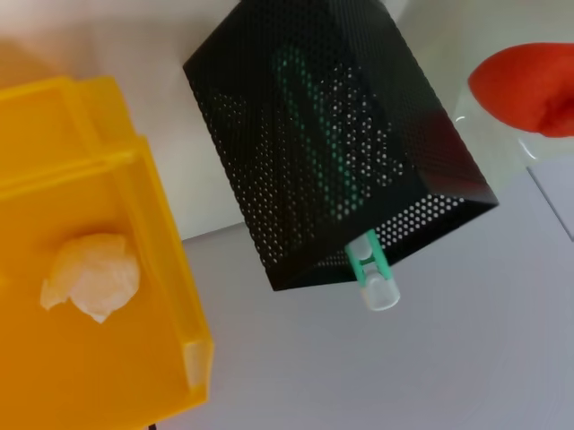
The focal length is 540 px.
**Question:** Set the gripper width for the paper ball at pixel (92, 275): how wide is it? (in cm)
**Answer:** Probably around 4.8 centimetres.

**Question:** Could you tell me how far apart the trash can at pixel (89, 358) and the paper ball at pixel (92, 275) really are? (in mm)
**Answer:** roughly 60 millimetres

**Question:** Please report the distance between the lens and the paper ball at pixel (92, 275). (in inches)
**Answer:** Close to 12.0 inches.

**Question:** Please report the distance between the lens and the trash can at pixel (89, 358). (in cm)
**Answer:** It's about 32.9 centimetres away.

